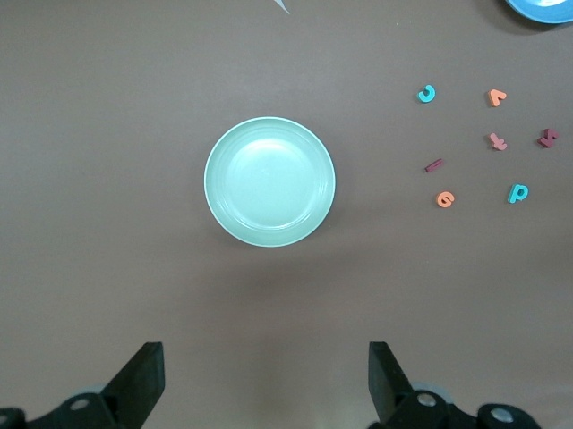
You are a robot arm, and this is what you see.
1. How far is the green plate at (x=270, y=181) from where the picture was taken (centimeters)? Answer in a sentence.
From the lens, the green plate at (x=270, y=181) is about 54.1 cm away.
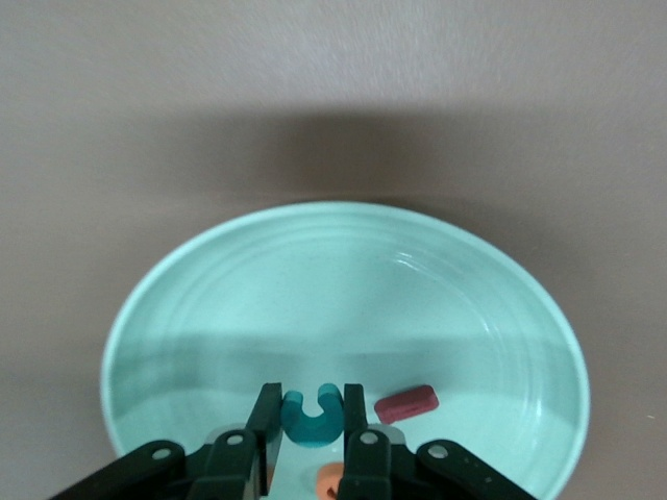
2. How far is the green plate at (x=344, y=271) from where the picture was taken (centimeters)? Answer in a sentence.
From the lens, the green plate at (x=344, y=271) is about 16.2 cm away.
